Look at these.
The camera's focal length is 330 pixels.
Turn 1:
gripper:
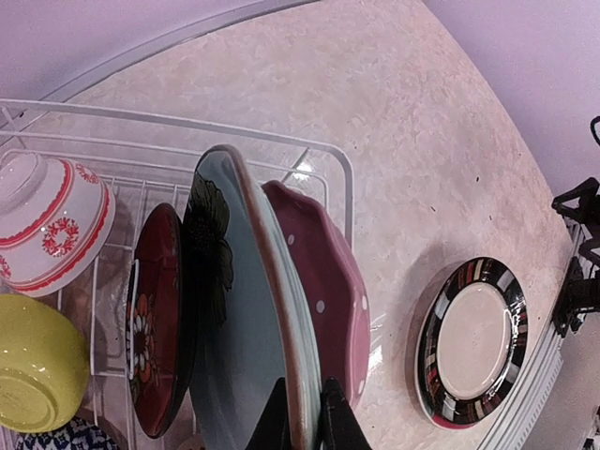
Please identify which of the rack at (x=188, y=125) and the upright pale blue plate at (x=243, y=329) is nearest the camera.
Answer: The upright pale blue plate.
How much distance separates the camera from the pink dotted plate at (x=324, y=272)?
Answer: 0.154 m.
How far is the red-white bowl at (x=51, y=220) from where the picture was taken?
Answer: It's about 0.164 m away.
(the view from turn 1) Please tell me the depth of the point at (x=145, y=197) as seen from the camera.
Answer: Close to 0.293 m.
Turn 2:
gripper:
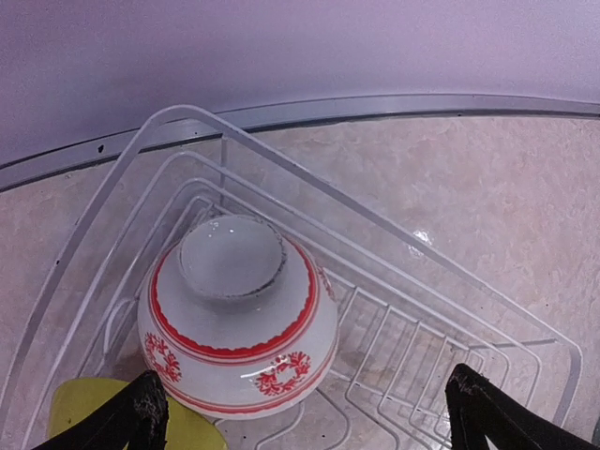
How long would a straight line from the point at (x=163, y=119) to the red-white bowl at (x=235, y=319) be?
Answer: Straight line: 0.215 m.
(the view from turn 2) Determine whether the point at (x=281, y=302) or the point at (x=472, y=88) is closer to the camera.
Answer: The closer one is the point at (x=281, y=302).
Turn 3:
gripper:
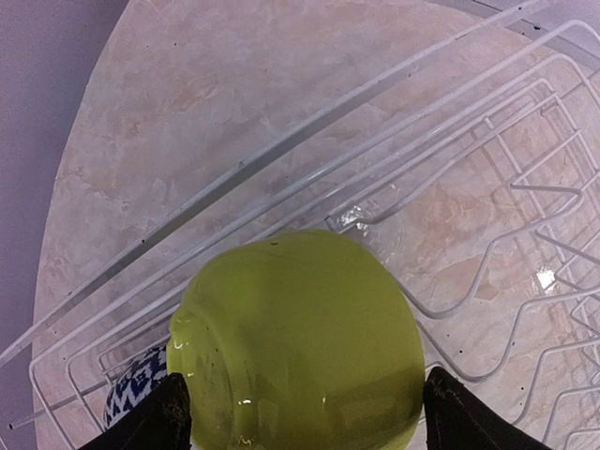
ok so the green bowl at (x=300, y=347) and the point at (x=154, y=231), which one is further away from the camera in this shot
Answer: The point at (x=154, y=231), it's more distant.
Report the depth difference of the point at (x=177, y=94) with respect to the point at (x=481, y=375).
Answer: Something like 0.038 m.
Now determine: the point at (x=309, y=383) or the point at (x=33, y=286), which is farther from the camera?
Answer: The point at (x=33, y=286) is farther.
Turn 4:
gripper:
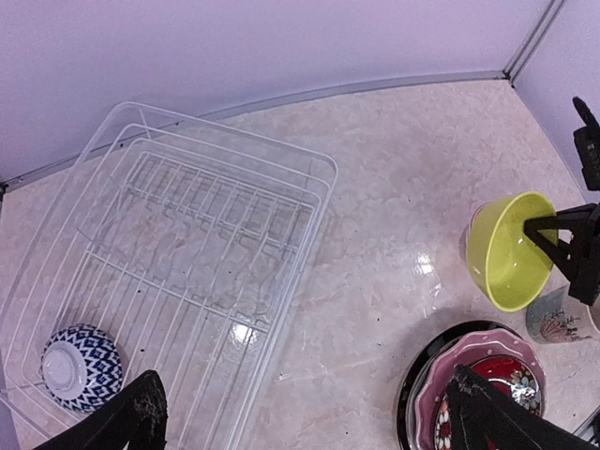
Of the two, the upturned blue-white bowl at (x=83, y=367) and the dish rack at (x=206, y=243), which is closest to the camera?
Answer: The upturned blue-white bowl, I think.
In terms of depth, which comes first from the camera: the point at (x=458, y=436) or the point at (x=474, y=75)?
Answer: The point at (x=458, y=436) is the nearer one.
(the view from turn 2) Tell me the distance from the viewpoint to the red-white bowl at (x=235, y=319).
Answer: Approximately 0.127 m.
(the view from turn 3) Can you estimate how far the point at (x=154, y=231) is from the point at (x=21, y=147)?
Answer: My estimate is 0.170 m.
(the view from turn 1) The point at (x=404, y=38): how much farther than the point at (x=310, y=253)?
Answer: Looks like 0.332 m.
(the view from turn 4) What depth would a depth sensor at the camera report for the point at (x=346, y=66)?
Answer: It's roughly 0.538 m from the lens.
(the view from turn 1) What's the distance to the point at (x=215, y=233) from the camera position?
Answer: The point at (x=215, y=233) sits about 0.144 m away.
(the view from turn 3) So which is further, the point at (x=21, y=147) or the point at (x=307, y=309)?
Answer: The point at (x=21, y=147), I'd say.
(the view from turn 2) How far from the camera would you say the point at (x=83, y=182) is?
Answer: The depth is 0.232 m.
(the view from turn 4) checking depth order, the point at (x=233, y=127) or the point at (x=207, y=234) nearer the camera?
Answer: It looks like the point at (x=207, y=234) is nearer.
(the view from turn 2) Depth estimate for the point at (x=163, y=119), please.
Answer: Estimated at 0.267 m.
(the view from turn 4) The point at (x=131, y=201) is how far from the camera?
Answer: The point at (x=131, y=201) sits about 0.449 m away.
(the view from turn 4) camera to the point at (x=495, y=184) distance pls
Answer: It's about 0.505 m away.
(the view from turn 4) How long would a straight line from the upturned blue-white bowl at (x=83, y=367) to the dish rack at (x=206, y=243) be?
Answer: Straight line: 0.227 m.
